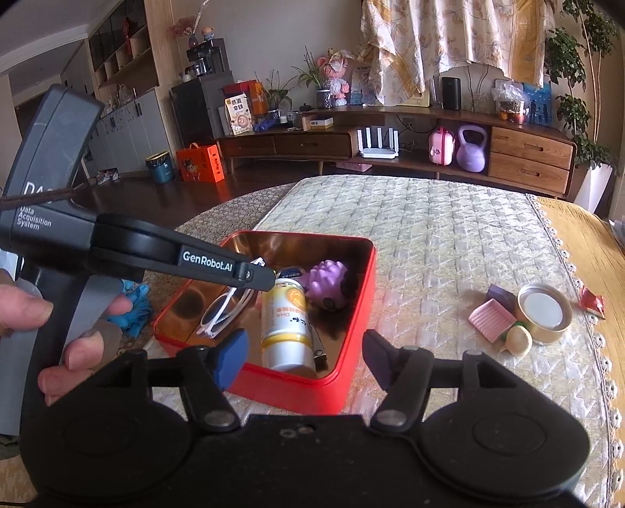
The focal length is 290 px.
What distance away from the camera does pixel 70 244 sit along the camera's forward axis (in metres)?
0.094

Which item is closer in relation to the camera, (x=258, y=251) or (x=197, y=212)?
(x=258, y=251)

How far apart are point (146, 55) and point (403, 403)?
335.9 cm

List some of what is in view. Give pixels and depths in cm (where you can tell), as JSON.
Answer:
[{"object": "red tin", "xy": [354, 274], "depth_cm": 31.0}, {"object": "metal nail clipper", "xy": [318, 350]}, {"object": "yellow-and-white bottle", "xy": [284, 326], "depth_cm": 24.4}]

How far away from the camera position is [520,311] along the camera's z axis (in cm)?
24.2

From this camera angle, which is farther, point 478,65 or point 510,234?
point 478,65

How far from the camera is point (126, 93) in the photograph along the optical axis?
8.593 ft

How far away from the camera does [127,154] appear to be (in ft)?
9.862

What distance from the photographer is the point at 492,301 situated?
27.7 cm

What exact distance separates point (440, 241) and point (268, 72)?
2.195 metres

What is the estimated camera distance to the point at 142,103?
7.657 ft

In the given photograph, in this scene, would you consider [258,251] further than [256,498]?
Yes

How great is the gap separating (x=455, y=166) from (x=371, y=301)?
151.2 cm

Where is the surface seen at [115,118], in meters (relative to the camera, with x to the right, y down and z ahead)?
(-2.394, -1.862, 2.720)

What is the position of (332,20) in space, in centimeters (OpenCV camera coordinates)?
(17.5, -165.9, 143.1)

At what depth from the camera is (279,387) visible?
20.5cm

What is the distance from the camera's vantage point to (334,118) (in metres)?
1.746
